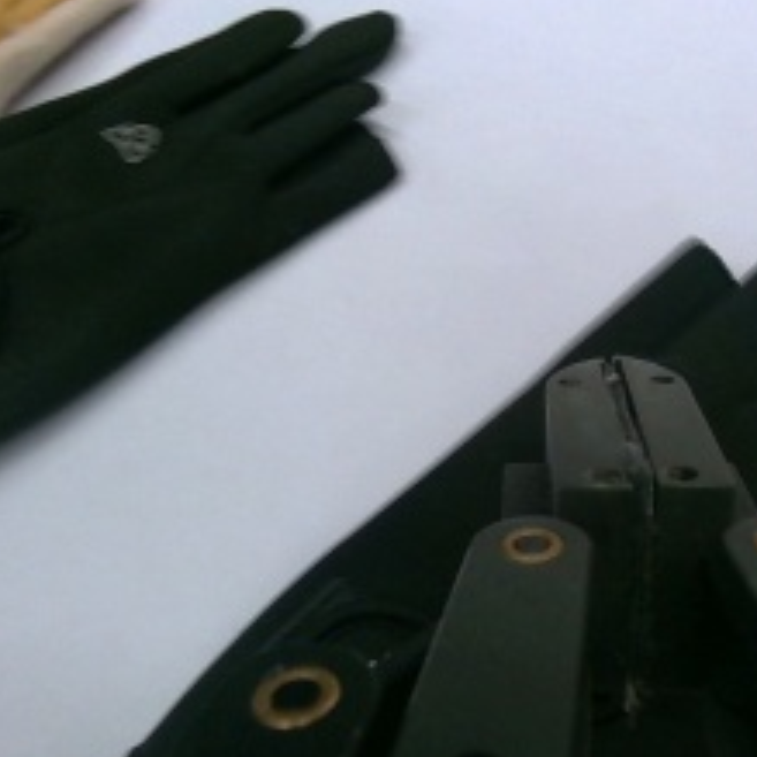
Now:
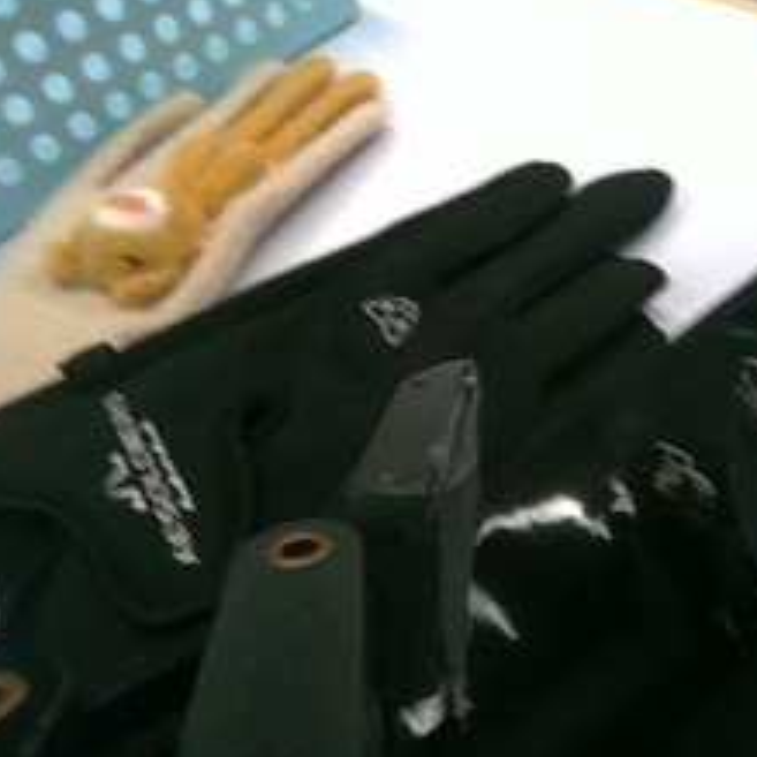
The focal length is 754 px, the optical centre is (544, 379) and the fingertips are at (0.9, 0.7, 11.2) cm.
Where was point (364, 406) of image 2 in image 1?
[105, 213]
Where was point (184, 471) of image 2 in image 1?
out of view
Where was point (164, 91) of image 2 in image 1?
out of view
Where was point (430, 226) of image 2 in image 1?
[170, 65]
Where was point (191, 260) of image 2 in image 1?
out of view
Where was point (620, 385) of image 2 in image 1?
[342, 186]
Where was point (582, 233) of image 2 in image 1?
[314, 65]
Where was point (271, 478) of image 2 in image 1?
[16, 275]
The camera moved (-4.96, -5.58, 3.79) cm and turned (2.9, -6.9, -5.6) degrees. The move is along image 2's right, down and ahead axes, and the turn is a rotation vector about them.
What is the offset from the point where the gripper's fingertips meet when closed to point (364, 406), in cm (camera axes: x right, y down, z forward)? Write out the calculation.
Same point in image 1: (105, 213)
Lens distortion: small
Without the rotation = (105, 213) rotated by (-2.9, 6.9, 5.6) degrees = (238, 226)
Disparity in y = 226 - 406 = -180 px
Pixels from centre = 226 - 379 = -153 px
Depth = (focal length * move down - pixels from centre * move ahead) / disparity = (754 * (-5.58) - (-153) * 3.79) / (-180) = (-4207.32 - (-579.87)) / (-180) = -3627.45 / (-180) = 20.2 cm
Right of the camera = (x - centre x) * depth / focal length = (364 - 544) * 20.2 / 754 = -4.8 cm
Down from the camera = (y - centre y) * depth / focal length = (406 - 379) * 20.2 / 754 = 0.7 cm
From the fingertips = (right, down, depth) - fingertips = (-4.8, 0.7, 20.2) - (0.9, 0.7, 11.2) = (-5.7, 0.0, 9.0) cm
If I closed now, would that point be between the fingertips? no
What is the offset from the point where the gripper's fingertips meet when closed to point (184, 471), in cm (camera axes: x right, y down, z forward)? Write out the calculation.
Same point in image 1: out of view, so can't triangulate
Depth by eye ~ 17.9 cm
Right of the camera = (x - centre x) * depth / focal length = (184 - 544) * 17.9 / 754 = -8.5 cm
Down from the camera = (y - centre y) * depth / focal length = (471 - 379) * 17.9 / 754 = 2.2 cm
From the fingertips = (right, down, depth) - fingertips = (-8.5, 2.2, 17.9) - (0.9, 0.7, 11.2) = (-9.4, 1.5, 6.7) cm
If I closed now, would that point be between the fingertips? no
